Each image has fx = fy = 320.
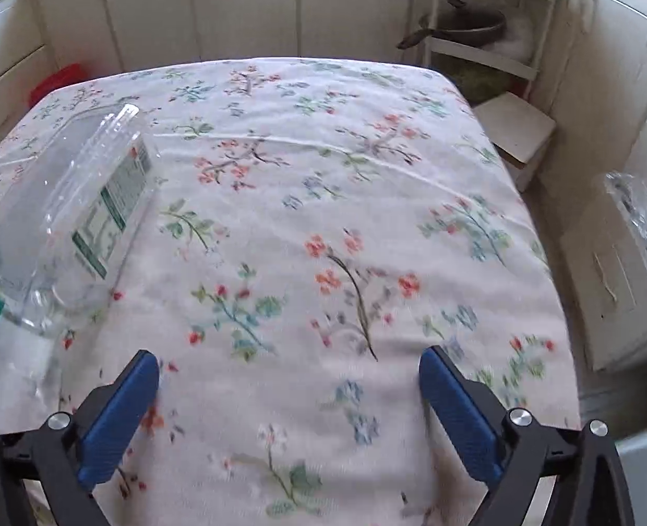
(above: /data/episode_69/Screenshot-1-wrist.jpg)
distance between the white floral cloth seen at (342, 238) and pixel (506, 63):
916 millimetres
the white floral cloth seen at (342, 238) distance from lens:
151 millimetres
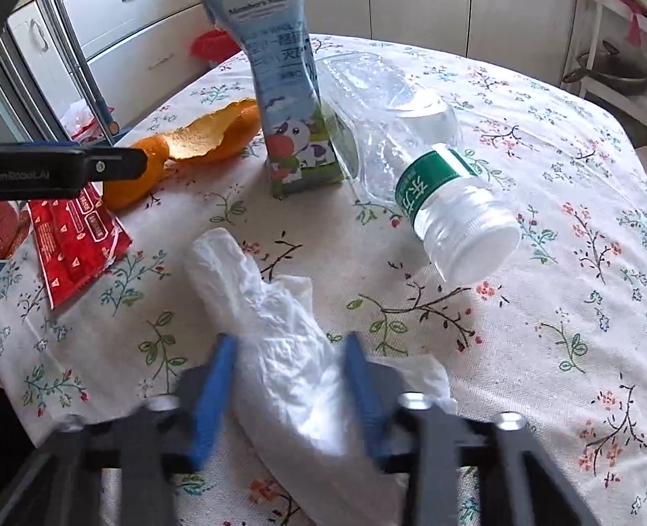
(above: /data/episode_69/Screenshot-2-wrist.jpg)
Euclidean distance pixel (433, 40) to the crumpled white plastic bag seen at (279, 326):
1216 millimetres
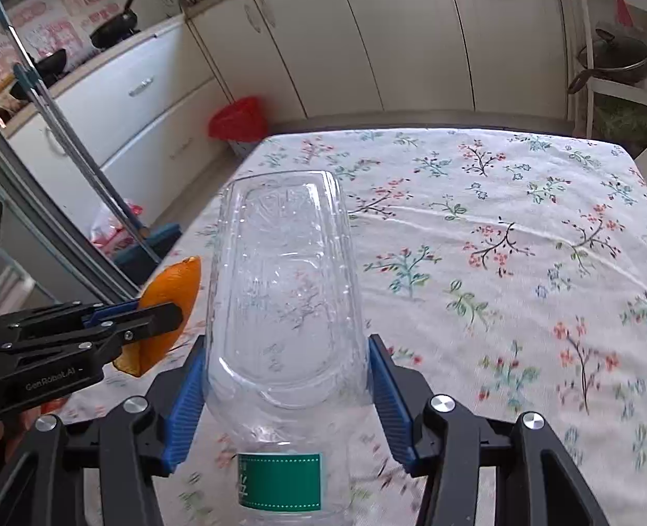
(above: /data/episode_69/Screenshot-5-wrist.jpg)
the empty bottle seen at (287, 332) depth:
102 millimetres
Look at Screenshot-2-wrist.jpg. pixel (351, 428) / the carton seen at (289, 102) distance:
136 millimetres
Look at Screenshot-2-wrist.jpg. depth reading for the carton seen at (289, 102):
135 millimetres
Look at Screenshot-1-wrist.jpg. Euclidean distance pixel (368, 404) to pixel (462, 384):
37 millimetres
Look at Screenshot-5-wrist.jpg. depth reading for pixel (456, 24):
759 millimetres
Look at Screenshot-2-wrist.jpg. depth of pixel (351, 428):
96 millimetres
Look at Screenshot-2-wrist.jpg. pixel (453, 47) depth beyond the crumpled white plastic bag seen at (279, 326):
777 millimetres
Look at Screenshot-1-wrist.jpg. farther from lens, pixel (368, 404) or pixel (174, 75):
pixel (174, 75)
